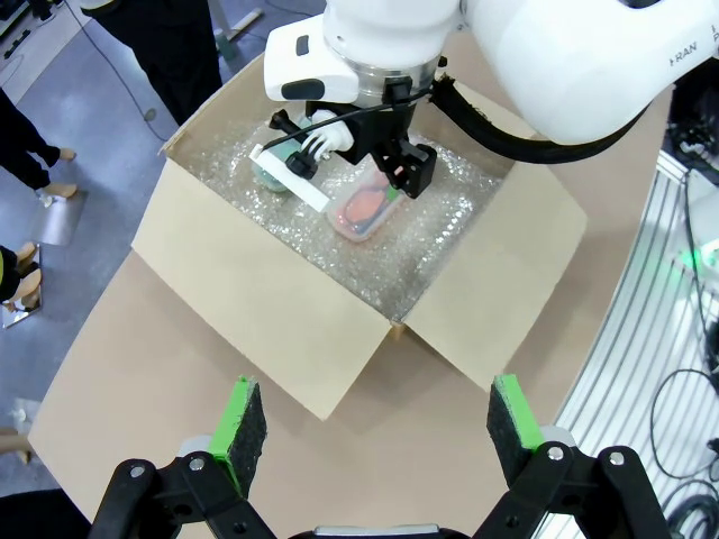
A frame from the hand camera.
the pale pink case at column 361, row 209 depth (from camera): 506mm
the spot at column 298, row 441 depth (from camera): 446mm
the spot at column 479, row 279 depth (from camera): 387mm
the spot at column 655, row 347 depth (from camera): 574mm
